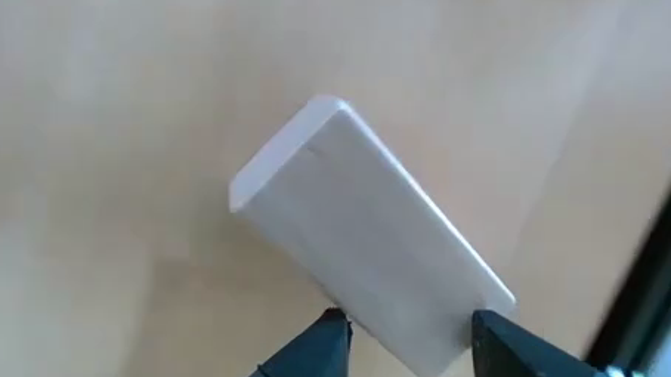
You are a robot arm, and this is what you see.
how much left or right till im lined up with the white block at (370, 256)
8 mm left to line up with the white block at (370, 256).
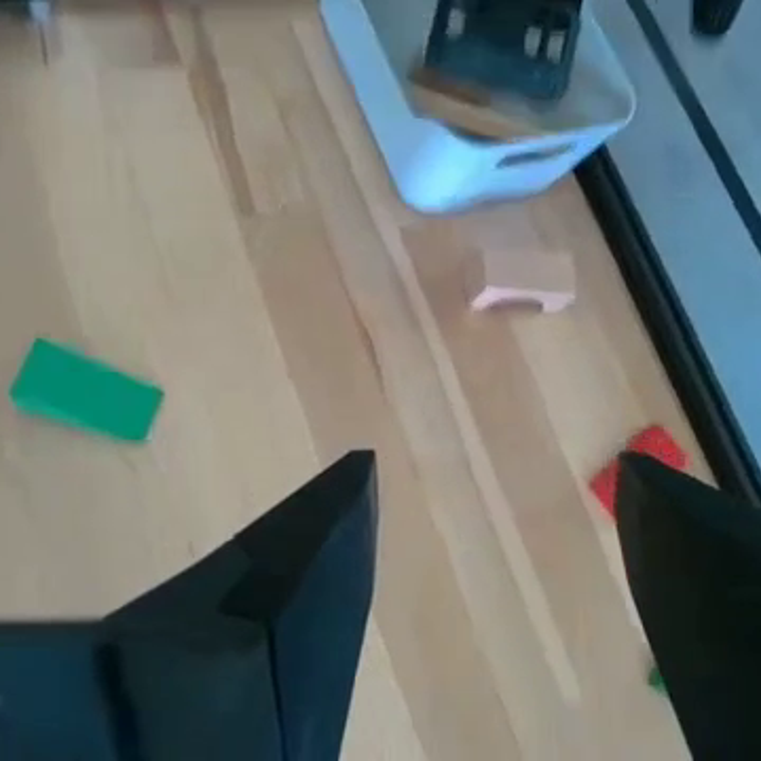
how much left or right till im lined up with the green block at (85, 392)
168 mm left to line up with the green block at (85, 392).
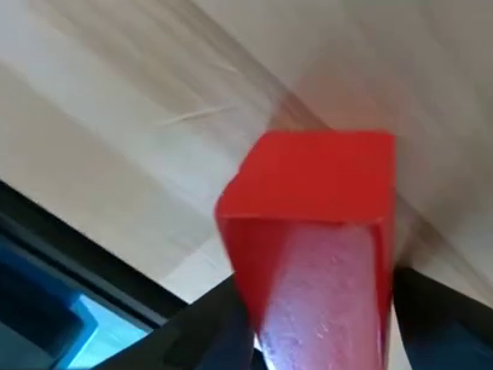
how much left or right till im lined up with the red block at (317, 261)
7 mm left to line up with the red block at (317, 261).
